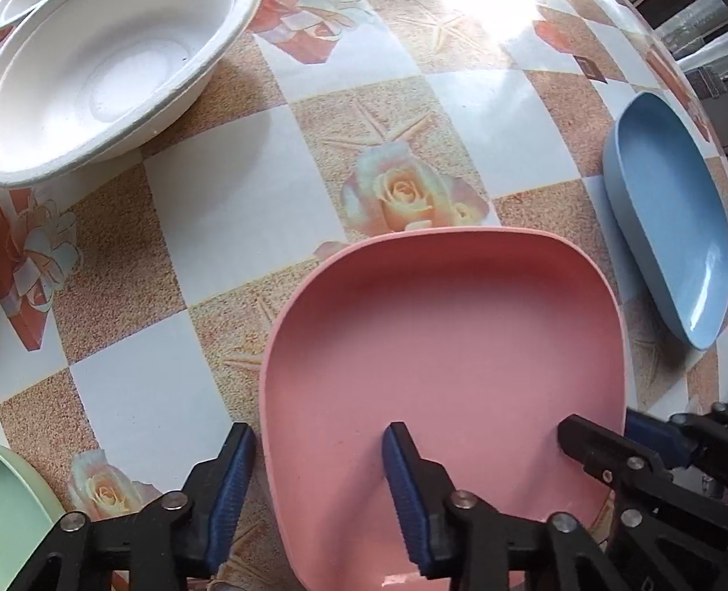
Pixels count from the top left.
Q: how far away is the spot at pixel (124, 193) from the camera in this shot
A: 11.2 cm
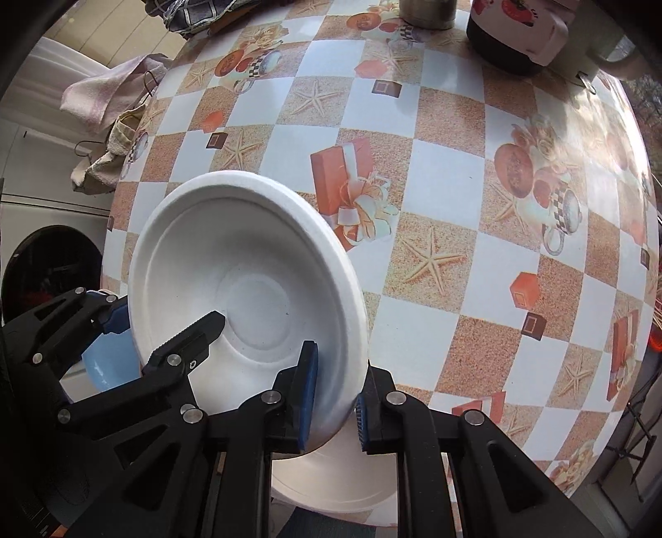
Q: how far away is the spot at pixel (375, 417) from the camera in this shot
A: 6.9 cm
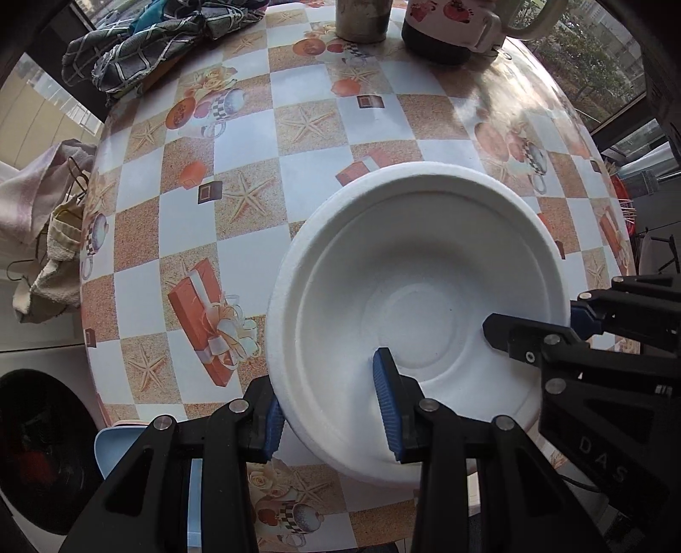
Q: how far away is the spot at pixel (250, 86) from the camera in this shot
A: 21.6 cm
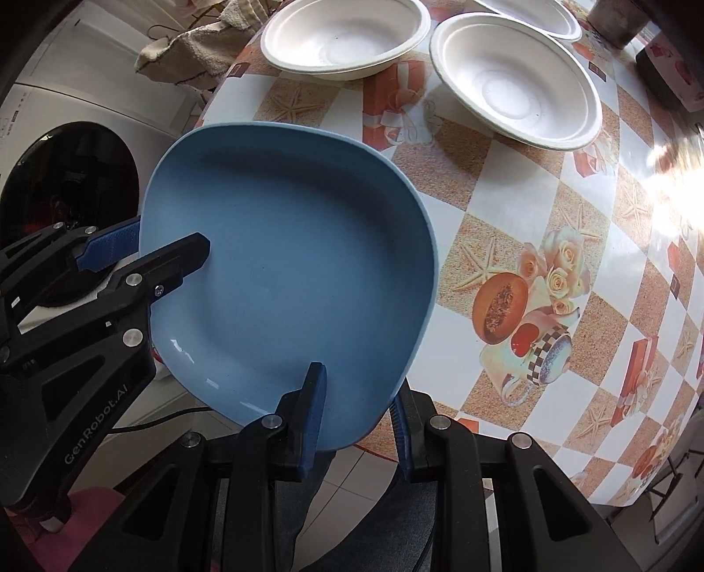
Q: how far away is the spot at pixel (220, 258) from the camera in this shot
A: 12.9 cm
